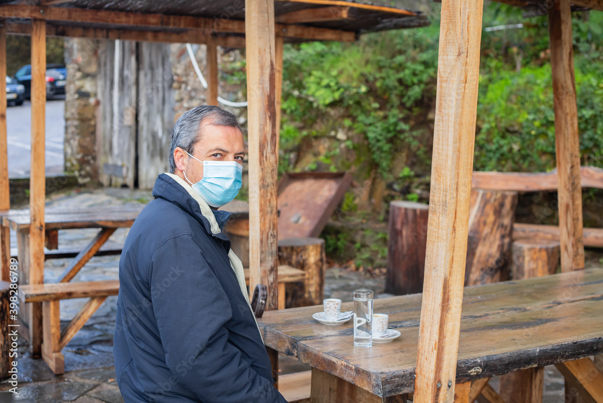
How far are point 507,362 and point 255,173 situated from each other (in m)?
1.44

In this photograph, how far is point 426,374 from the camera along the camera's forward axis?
2059 mm

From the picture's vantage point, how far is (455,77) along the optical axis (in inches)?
76.1

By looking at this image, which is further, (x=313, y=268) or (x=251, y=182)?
(x=313, y=268)

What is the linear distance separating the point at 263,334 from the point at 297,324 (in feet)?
0.54

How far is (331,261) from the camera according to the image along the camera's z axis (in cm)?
845

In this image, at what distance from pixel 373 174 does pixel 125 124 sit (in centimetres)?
461

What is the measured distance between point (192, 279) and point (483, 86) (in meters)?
7.36

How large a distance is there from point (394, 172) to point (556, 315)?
5.70 m

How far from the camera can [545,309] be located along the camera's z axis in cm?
311

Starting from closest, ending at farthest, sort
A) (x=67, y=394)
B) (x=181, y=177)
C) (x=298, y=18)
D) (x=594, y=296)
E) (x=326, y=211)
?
1. (x=181, y=177)
2. (x=594, y=296)
3. (x=67, y=394)
4. (x=298, y=18)
5. (x=326, y=211)

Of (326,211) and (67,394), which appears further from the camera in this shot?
(326,211)

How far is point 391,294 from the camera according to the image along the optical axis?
6.87 m

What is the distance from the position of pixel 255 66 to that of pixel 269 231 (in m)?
0.82

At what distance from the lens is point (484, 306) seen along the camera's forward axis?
124 inches

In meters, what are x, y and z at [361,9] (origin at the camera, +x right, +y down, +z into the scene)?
(0.45, -1.44, 4.62)

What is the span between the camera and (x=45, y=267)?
24.0 ft

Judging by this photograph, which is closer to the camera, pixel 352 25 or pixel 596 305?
pixel 596 305

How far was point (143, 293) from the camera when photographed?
1993 mm

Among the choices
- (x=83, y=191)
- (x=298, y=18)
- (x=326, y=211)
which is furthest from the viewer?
(x=83, y=191)

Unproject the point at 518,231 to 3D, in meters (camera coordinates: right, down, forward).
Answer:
(2.26, 0.31, 6.34)

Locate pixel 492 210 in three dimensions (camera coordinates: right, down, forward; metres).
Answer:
(1.85, 0.09, 5.93)

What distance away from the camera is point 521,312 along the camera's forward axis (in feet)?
9.96
